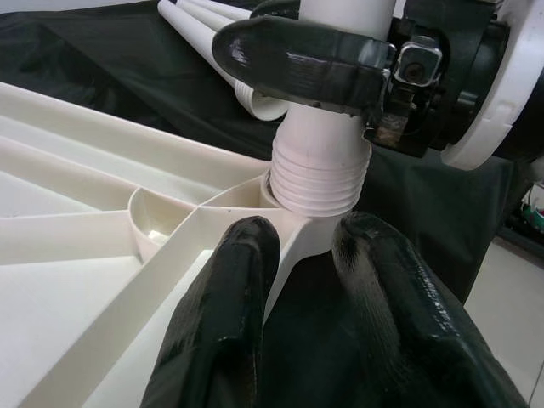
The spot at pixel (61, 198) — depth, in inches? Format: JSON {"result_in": 7.2}
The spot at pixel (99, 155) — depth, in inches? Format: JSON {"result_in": 8.4}
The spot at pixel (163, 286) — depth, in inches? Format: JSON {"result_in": 5.2}
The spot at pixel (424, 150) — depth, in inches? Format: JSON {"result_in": 4.5}
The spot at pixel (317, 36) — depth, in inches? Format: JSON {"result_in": 3.8}
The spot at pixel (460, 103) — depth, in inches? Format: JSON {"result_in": 4.1}
